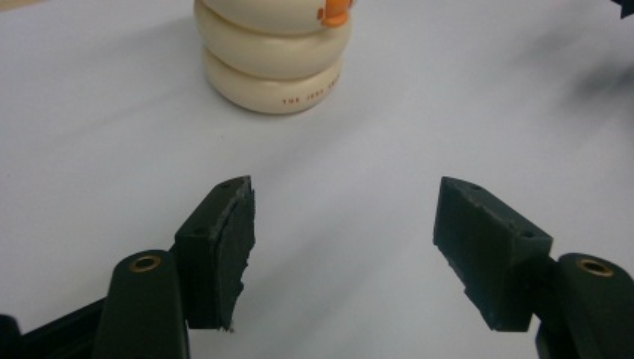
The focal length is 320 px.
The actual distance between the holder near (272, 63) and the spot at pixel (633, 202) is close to 28.6 centimeters.
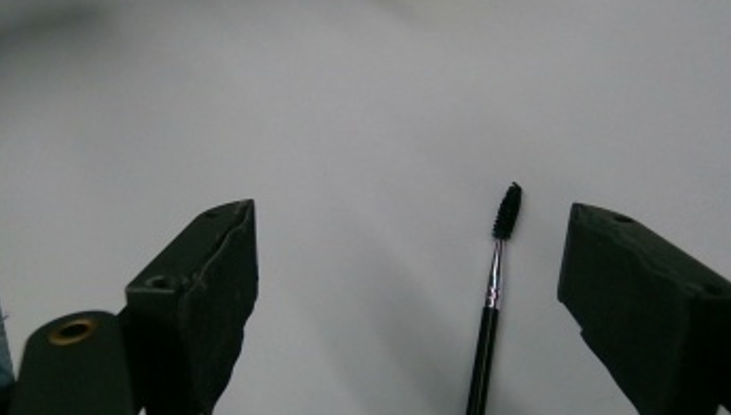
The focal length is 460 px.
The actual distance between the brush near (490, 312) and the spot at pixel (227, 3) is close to 27.2 centimeters.
